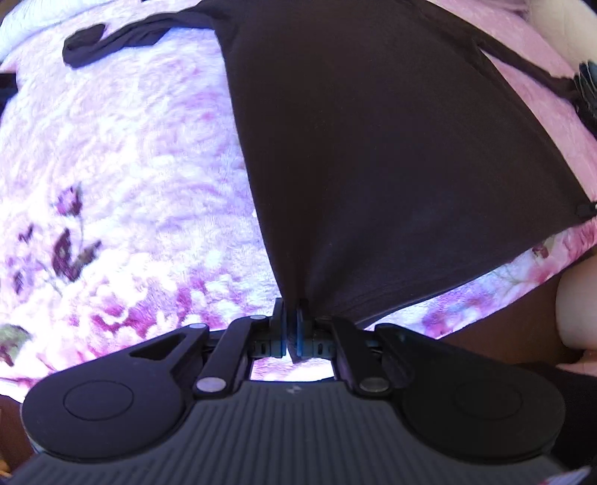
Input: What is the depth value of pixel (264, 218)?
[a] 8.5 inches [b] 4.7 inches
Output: a
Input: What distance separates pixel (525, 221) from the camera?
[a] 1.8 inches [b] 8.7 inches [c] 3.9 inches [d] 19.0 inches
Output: b
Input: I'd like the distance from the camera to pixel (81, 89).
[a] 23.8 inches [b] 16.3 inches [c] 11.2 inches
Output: c
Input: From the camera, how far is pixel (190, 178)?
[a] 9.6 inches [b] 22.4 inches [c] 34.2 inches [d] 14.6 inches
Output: a
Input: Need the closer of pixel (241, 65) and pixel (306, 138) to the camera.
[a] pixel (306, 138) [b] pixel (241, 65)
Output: a
